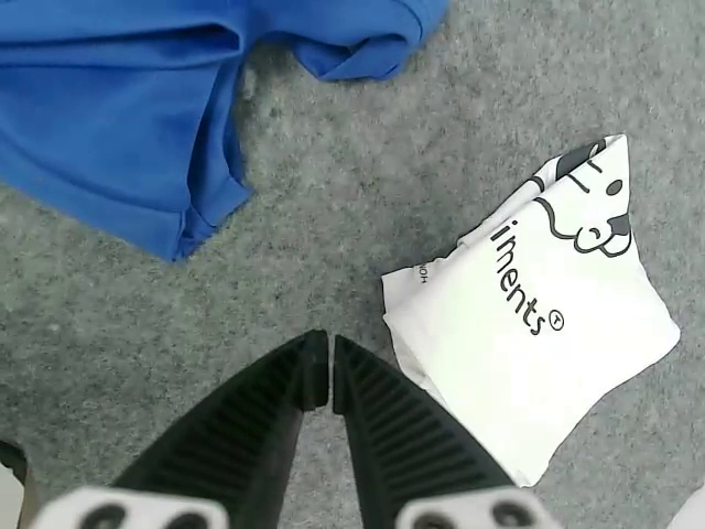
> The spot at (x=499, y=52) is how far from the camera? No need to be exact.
10 in
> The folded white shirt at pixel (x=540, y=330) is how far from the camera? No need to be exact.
11 in
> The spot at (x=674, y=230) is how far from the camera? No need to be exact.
14 in
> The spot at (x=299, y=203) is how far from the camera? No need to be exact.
9 in
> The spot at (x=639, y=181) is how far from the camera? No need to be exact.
13 in
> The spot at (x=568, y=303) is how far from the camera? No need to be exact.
11 in
